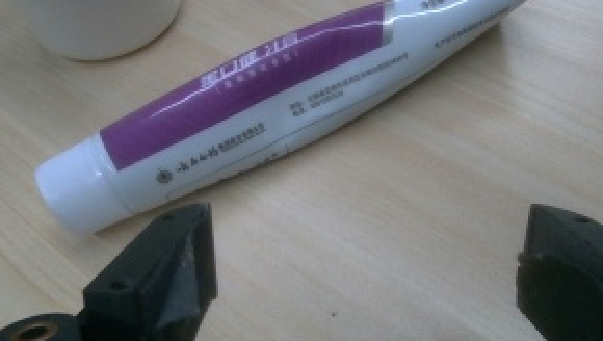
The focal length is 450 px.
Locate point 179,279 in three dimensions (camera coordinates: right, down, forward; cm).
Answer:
(-2.1, 1.9, 7.7)

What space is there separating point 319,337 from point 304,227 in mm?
37

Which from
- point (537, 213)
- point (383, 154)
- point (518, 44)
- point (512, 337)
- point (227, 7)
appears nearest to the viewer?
point (537, 213)

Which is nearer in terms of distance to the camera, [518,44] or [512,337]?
[512,337]

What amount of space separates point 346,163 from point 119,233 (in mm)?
84

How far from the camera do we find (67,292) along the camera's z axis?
15.0 centimetres

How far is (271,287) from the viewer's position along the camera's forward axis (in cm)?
14.1

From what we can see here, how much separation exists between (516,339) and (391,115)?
91 millimetres

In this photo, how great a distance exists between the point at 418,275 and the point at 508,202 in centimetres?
4.1

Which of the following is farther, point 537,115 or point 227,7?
point 227,7

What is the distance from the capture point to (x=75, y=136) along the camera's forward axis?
191 mm

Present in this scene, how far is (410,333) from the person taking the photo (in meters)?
0.13

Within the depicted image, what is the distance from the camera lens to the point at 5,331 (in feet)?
0.21

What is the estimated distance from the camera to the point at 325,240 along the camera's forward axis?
0.488 ft

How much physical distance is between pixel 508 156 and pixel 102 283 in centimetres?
14.0

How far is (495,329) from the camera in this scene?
0.410 feet

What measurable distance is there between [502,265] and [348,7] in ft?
0.46

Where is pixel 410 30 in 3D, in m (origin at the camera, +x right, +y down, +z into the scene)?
(0.039, -0.049, 0.161)

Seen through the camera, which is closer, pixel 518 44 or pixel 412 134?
pixel 412 134

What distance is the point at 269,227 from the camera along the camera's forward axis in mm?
154

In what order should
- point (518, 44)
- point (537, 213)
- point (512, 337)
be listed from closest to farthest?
point (537, 213) < point (512, 337) < point (518, 44)

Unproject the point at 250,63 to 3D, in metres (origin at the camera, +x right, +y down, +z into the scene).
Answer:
(-0.017, -0.035, 0.153)

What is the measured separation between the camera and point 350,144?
17.0 centimetres
